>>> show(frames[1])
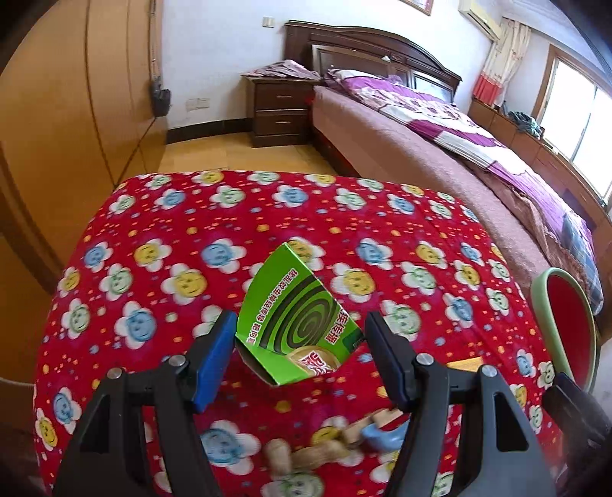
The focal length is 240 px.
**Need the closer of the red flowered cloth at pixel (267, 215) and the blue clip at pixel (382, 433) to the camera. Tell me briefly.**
Looks like the blue clip.

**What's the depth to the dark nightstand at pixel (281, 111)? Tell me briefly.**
Approximately 1368 mm.

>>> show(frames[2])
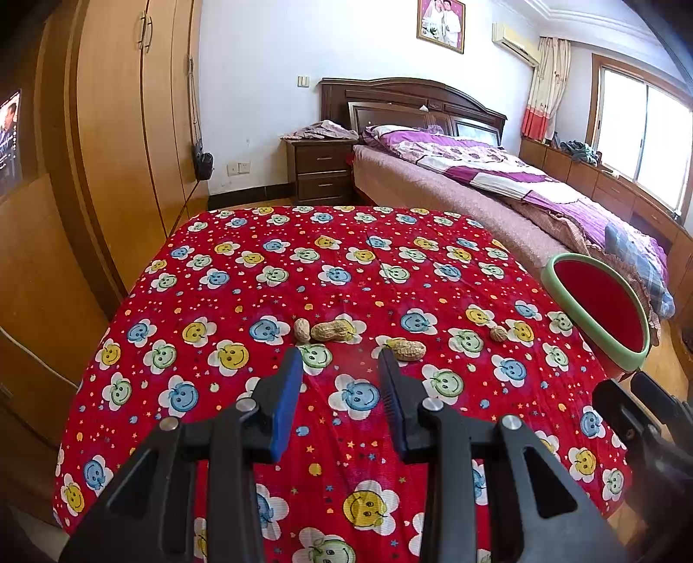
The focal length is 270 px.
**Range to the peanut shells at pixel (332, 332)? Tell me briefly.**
It's roughly 231 mm from the lens.

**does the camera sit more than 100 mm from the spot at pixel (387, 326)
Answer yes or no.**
yes

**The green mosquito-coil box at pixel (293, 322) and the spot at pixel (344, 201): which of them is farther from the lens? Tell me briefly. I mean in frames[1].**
The spot at pixel (344, 201) lies farther out.

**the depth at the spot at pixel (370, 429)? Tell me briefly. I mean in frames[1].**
Roughly 112 mm.

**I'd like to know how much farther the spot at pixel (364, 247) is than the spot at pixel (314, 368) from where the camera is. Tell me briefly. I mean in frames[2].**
About 158 mm.

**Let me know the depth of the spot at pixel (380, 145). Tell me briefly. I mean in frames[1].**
Looks like 920 mm.

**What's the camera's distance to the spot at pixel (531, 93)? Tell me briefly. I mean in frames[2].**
The camera is 1983 mm from the spot at pixel (531, 93).

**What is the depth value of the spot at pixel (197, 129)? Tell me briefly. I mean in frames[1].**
Roughly 1516 mm.

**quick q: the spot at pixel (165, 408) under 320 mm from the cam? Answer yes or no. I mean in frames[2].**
yes

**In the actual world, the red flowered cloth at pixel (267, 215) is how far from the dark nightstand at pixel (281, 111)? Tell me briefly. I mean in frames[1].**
My estimate is 1447 mm.

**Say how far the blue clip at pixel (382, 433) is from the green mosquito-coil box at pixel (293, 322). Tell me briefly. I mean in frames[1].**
Looks like 95 mm.

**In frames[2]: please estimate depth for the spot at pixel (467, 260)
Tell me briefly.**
Close to 351 mm.

